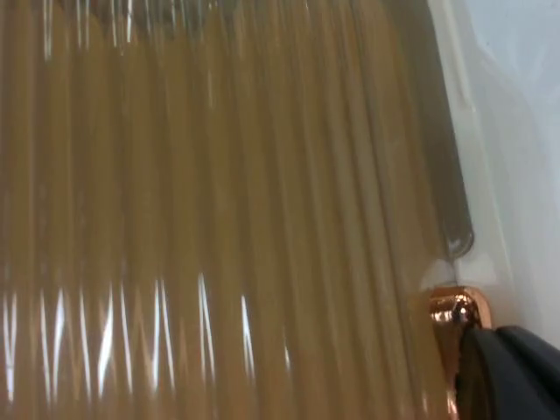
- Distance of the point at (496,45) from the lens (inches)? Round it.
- 11 inches
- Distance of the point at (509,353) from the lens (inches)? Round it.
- 4 inches
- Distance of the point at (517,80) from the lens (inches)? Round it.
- 11 inches
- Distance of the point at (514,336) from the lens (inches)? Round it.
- 4 inches
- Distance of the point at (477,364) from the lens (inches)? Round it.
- 4 inches
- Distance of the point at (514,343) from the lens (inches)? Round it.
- 4 inches
